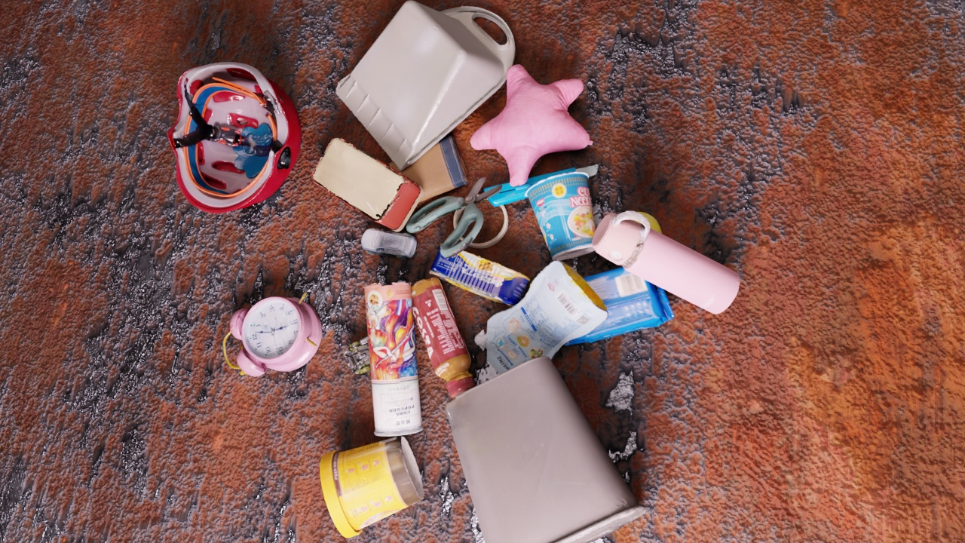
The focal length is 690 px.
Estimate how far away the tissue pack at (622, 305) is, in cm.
98.0
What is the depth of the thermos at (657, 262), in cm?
92.4
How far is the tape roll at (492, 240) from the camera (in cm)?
107.4
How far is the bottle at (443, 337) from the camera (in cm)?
101.8
